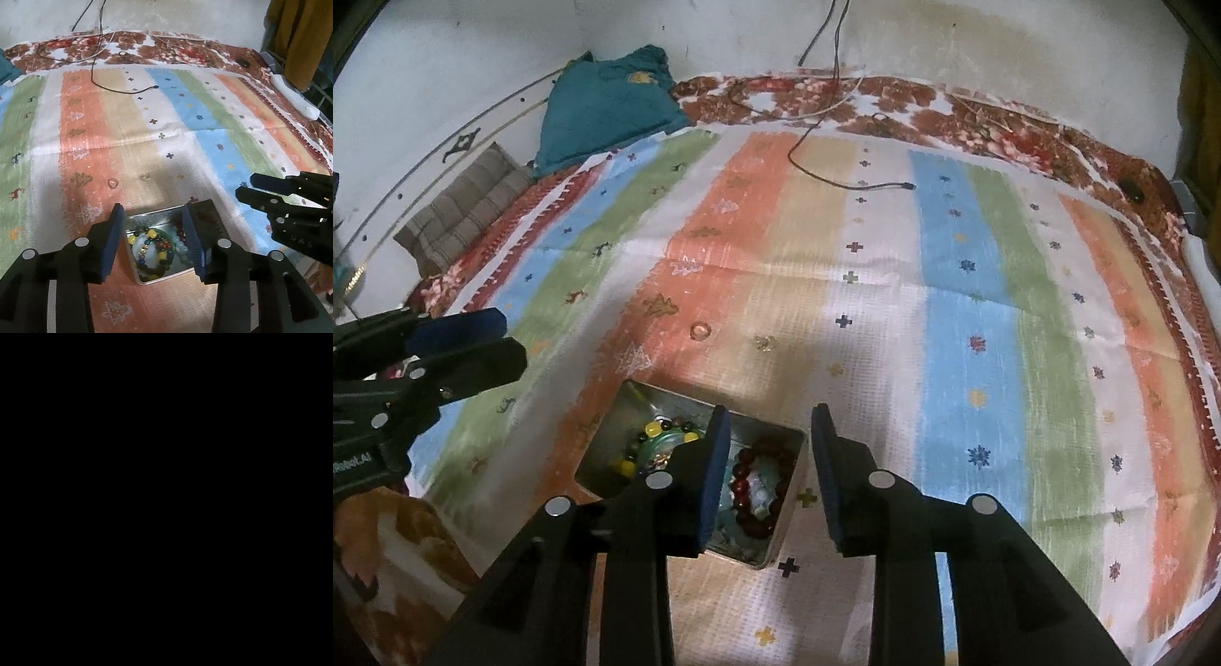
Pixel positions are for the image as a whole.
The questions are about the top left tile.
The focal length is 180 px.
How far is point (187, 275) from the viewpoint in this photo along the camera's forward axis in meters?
0.247

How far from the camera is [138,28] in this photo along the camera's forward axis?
0.792 meters

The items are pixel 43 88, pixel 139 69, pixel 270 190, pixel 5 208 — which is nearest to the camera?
pixel 270 190

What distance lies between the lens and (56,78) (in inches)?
19.28

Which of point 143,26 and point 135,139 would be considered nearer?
point 135,139

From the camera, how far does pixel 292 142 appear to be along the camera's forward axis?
589 mm

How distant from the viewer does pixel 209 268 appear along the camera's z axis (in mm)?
69

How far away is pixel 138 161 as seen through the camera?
14.54 inches

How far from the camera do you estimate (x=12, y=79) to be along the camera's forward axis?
1.440 ft

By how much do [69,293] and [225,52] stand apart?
1270 millimetres

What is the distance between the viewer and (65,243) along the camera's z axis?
0.748ft

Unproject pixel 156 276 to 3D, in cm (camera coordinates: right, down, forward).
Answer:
(-1.1, 16.5, 23.8)

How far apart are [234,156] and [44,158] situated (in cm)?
44.1

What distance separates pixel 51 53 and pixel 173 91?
0.594 metres

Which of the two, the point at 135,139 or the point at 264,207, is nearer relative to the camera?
the point at 264,207

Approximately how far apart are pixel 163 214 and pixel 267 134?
0.513 m

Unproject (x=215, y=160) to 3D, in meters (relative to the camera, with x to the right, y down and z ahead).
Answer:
(0.115, -0.014, 0.419)
